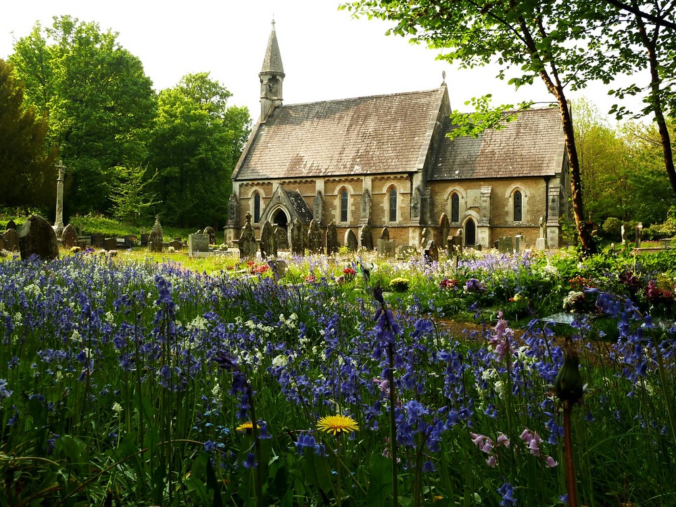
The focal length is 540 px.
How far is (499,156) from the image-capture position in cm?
3222

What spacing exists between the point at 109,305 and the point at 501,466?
588 cm

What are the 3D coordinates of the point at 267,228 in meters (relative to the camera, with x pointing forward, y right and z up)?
(20.81, -2.74, 0.96)

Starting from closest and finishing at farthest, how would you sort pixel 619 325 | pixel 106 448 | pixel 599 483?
pixel 619 325, pixel 599 483, pixel 106 448

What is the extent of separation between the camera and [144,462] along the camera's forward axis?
2424 millimetres

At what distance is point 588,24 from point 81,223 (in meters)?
36.8

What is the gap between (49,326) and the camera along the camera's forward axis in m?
4.99

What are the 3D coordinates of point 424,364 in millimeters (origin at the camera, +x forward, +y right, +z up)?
(3129, 503, -645)

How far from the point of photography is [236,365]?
4.69 feet

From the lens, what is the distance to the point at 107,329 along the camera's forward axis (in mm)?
3875

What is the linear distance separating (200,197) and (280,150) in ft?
44.6

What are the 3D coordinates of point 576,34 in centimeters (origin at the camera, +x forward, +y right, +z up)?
(817, 364, 334)

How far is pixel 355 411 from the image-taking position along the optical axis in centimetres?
288

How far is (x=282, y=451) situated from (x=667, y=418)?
1.97 meters

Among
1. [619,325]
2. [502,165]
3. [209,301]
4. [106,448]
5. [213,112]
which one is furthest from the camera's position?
[213,112]

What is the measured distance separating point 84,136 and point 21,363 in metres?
40.9

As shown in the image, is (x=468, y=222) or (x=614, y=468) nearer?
(x=614, y=468)

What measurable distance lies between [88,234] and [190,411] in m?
34.9

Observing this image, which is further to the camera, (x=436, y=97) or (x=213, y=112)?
(x=213, y=112)

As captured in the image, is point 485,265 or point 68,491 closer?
point 68,491

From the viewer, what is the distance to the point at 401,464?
7.75 ft

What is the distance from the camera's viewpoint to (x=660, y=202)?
36.7 meters

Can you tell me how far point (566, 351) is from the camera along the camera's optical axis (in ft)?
2.94
